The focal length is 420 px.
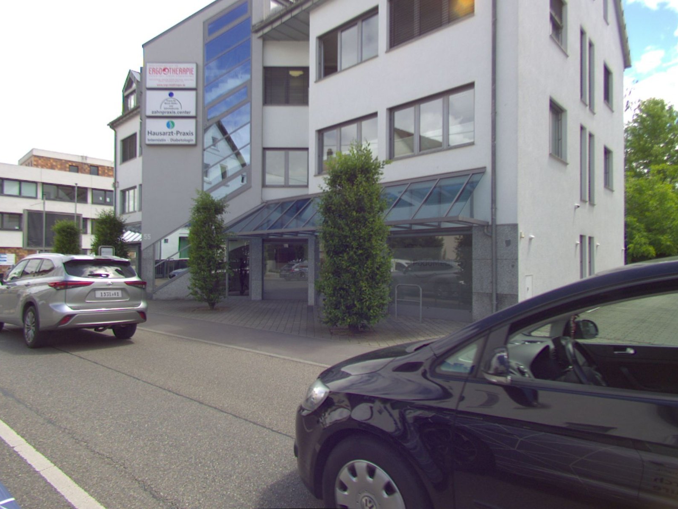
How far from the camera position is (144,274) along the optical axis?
7734 mm

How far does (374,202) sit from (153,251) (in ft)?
35.4

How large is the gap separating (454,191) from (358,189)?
342cm

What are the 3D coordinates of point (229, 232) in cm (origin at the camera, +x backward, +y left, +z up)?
(-1334, 352, 68)

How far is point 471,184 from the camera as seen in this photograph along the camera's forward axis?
10946 millimetres

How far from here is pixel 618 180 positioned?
18.9m

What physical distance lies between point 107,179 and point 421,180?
164 ft

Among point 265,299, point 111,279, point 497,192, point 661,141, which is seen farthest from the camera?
point 661,141

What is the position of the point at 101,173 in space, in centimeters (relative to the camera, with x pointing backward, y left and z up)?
(-5284, 3086, 1024)

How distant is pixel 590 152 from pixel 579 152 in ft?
7.07

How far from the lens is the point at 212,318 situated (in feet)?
38.1

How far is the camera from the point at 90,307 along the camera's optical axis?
6.81 meters

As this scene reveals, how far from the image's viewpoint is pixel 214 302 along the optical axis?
13257 millimetres

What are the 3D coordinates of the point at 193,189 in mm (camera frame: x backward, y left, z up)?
(-16264, 5731, 2474)

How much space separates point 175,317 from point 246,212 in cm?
573

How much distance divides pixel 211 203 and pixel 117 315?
6.59 meters

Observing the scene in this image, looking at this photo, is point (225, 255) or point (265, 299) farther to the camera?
point (265, 299)

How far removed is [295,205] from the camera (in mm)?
15036

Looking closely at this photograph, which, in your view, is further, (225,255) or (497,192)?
(225,255)

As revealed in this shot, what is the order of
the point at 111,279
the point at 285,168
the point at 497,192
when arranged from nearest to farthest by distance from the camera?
the point at 111,279 < the point at 497,192 < the point at 285,168

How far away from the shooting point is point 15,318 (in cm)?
769

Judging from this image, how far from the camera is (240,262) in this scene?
20.7 metres

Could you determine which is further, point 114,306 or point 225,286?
point 225,286
